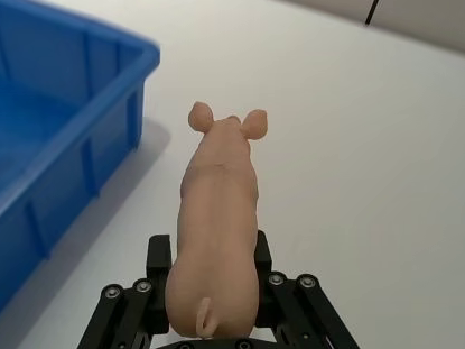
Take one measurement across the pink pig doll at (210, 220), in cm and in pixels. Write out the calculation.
Actual size ≈ 2.8 cm
Endpoints: (178, 219), (257, 223)
Size in the image = sqrt((257 - 178)^2 + (223 - 219)^2) = 79 px
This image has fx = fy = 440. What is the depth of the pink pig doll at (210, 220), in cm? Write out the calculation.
Distance = focal length * actual size / size in the image = 440 * 2.8 / 79 = 15.6 cm
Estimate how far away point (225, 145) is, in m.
0.17
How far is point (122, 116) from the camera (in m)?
0.27
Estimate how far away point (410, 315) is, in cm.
23.8
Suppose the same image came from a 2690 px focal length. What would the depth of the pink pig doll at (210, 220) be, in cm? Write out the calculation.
Distance = focal length * actual size / size in the image = 2690 * 2.8 / 79 = 95.3 cm
